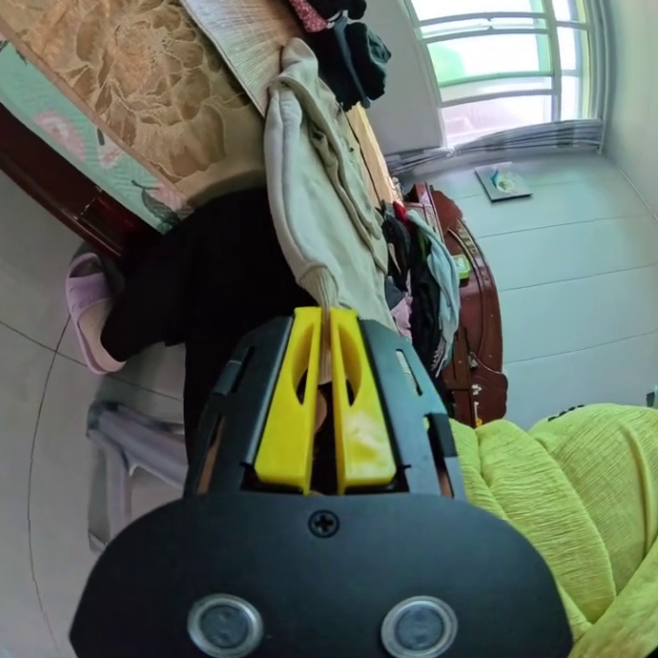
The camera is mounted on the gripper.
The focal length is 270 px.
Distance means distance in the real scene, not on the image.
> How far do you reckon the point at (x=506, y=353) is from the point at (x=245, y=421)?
255.9 cm
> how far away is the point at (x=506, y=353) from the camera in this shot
207.0 cm
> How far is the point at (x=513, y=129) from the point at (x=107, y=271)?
419.8 cm
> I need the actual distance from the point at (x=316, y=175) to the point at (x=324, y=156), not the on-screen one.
8.0 cm
